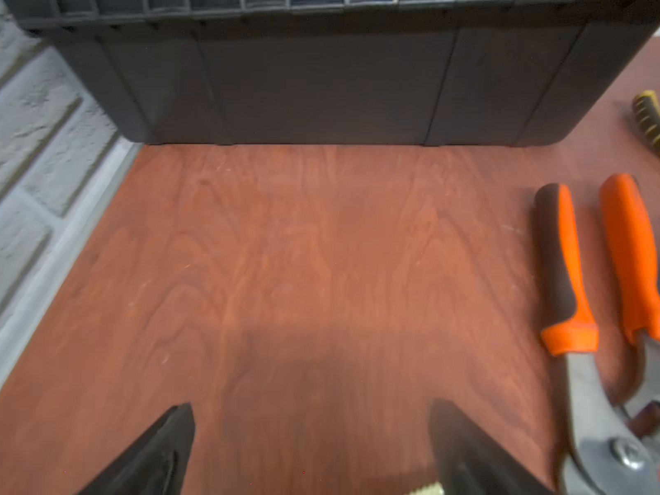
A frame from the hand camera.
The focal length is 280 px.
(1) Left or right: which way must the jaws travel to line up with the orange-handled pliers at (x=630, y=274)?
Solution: right
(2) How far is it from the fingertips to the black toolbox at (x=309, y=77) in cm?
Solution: 19.1 cm
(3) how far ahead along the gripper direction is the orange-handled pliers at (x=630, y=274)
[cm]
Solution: 7.0 cm
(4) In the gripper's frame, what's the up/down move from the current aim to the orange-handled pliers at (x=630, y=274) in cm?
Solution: up: 0.9 cm
